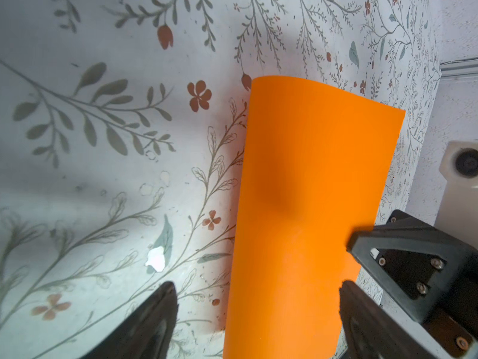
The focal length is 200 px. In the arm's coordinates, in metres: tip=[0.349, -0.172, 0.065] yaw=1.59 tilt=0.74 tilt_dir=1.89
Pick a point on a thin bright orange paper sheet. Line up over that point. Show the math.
Thin bright orange paper sheet: at (322, 138)
Where the gripper would land: (197, 235)
Offset right in the image ~ 0.056 m
Offset up in the image ~ 0.064 m
Image right, in the arm's axes = (cos(yaw), sin(yaw)) = (cos(1.59), sin(1.59)) = (-0.019, 1.000)
Image up, in the arm's axes = (-sin(yaw), cos(yaw)) = (-1.000, -0.019)
Move = offset right * image right + offset up * image up = 0.056 * (-0.019, 1.000) + 0.064 * (-1.000, -0.019) = (-0.065, 0.055) m
New position = tip + move = (0.349, -0.172) + (-0.065, 0.055) = (0.284, -0.117) m
Length of the move = sqrt((-0.065)**2 + 0.055**2) = 0.085 m
Already lined up (within 0.02 m)? 0.085 >= 0.02, so no
